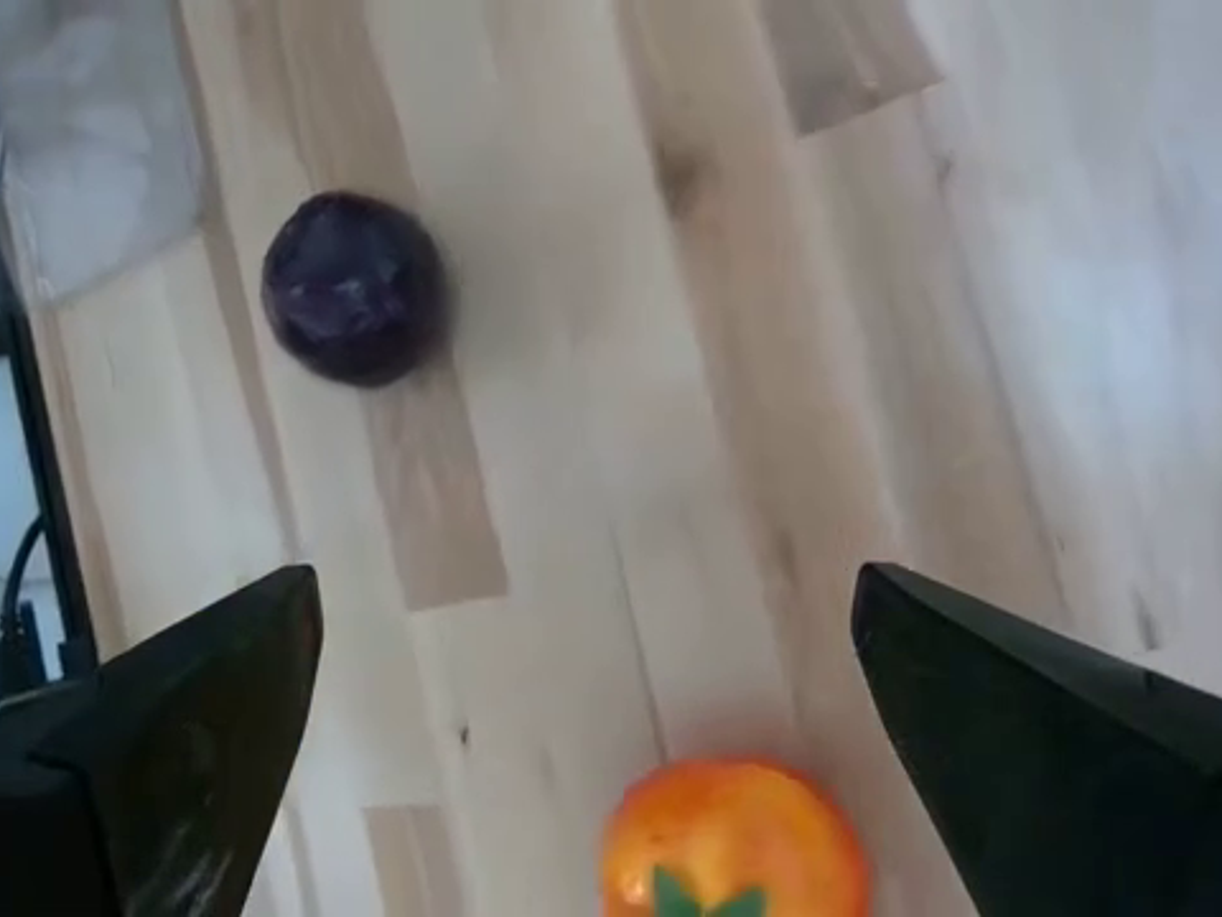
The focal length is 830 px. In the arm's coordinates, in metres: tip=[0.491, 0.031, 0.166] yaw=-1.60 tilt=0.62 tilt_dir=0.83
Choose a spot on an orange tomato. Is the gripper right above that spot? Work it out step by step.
Orange tomato: at (724, 824)
Spot straight below the gripper: (799, 540)
Error right in the picture ≈ -0.011 m
Error up in the picture ≈ -0.071 m
Picture right, in the arm's axes = (cos(yaw), sin(yaw)) = (cos(-1.60), sin(-1.60)) = (-0.029, -1.000)
Picture up, in the arm's axes = (-sin(yaw), cos(yaw)) = (1.000, -0.029)
Move = error right * picture right + error up * picture up = -0.011 * (-0.029, -1.000) + (-0.071) * (1.000, -0.029) = (-0.071, 0.013) m
New position = tip + move = (0.491, 0.031) + (-0.071, 0.013) = (0.420, 0.044) m
Distance to move = sqrt((-0.071)^2 + 0.013^2) = 0.072 m
Lined up (within 0.02 m)? 0.072 >= 0.02, so no
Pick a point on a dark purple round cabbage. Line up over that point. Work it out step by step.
Dark purple round cabbage: at (352, 263)
Spot straight below the gripper: (799, 540)
Error right in the picture ≈ -0.124 m
Error up in the picture ≈ 0.084 m
Picture right, in the arm's axes = (cos(yaw), sin(yaw)) = (cos(-1.60), sin(-1.60)) = (-0.029, -1.000)
Picture up, in the arm's axes = (-sin(yaw), cos(yaw)) = (1.000, -0.029)
Move = error right * picture right + error up * picture up = -0.124 * (-0.029, -1.000) + 0.084 * (1.000, -0.029) = (0.088, 0.122) m
New position = tip + move = (0.491, 0.031) + (0.088, 0.122) = (0.579, 0.153) m
Distance to move = sqrt(0.088^2 + 0.122^2) = 0.150 m
Already lined up (within 0.02 m)? 0.150 >= 0.02, so no
